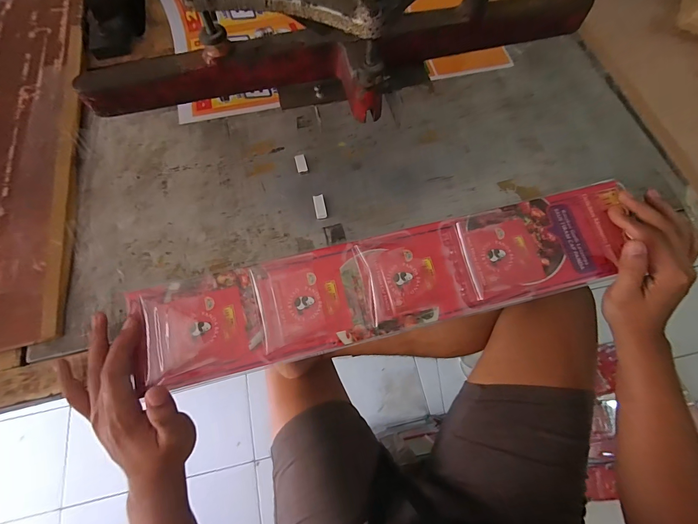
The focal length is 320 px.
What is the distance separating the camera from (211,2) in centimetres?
24.2

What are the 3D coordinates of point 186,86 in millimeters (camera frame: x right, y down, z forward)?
(-150, -161, 297)

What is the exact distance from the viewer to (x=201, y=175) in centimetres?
40.4

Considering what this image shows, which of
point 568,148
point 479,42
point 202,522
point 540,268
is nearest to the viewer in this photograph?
point 479,42

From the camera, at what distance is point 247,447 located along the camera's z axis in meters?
1.11

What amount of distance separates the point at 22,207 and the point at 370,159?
1.353 feet

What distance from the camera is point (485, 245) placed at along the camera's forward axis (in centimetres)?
36.0

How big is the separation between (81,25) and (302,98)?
17.26 inches

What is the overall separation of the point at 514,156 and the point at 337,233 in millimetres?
246

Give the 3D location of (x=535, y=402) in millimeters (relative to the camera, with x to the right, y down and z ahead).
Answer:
(264, 199, 459)

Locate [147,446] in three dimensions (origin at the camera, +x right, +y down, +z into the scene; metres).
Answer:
(-0.184, 0.169, 0.296)

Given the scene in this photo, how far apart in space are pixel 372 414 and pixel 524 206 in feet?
3.05

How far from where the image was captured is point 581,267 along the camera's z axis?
0.36 meters

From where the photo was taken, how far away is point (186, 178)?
40.3cm

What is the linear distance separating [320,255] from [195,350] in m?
0.16

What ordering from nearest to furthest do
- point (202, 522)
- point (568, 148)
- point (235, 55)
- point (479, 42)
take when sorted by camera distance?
point (235, 55)
point (479, 42)
point (568, 148)
point (202, 522)

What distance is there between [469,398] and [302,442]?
277 millimetres

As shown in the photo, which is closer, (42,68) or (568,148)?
(568,148)

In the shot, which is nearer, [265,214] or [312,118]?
[265,214]

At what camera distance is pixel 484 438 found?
1.551 ft

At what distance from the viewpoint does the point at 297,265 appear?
1.138 feet

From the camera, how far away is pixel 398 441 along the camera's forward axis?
0.66 metres
